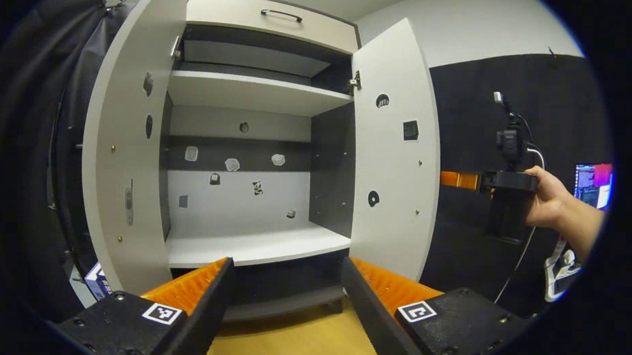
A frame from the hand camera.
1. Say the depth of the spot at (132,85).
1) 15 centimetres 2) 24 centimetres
1
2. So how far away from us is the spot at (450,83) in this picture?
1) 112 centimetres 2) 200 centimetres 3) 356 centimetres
1
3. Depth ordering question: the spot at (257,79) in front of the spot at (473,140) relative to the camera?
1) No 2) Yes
2
